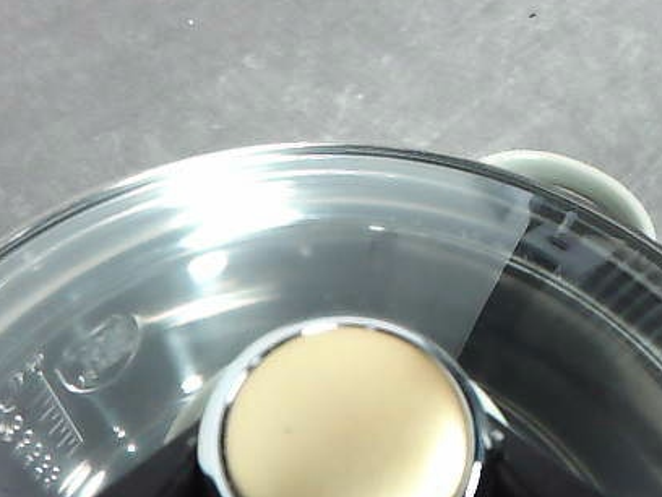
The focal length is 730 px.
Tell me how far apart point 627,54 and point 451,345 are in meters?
0.335

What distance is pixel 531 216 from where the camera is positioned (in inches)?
8.57

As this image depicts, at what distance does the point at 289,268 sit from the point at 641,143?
11.59 inches

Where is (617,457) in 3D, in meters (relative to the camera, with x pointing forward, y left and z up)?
(0.220, -0.087, -0.063)

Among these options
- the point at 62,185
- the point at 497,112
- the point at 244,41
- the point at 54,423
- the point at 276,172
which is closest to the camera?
the point at 54,423

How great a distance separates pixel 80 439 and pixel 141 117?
273mm

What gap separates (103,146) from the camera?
1.404ft

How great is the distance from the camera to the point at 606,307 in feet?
0.680

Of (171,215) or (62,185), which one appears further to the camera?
(62,185)

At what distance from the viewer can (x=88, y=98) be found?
1.489 ft

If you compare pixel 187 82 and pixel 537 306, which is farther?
pixel 187 82

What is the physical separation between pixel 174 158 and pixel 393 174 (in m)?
0.225

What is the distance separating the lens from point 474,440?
0.102 m

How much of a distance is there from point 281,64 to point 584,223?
0.308 metres

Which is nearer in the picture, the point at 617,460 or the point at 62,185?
the point at 617,460

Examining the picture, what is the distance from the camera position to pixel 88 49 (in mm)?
482

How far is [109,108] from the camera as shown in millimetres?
449

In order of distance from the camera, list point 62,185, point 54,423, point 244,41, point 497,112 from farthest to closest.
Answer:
point 244,41 → point 497,112 → point 62,185 → point 54,423

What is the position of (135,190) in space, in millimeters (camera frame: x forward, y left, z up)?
(218, 57, 17)

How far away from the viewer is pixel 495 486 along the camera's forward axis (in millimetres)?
106

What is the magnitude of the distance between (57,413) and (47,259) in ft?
0.140

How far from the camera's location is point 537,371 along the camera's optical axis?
22.9cm

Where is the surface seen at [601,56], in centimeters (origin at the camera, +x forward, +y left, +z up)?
(48.6, -17.6, 12.5)
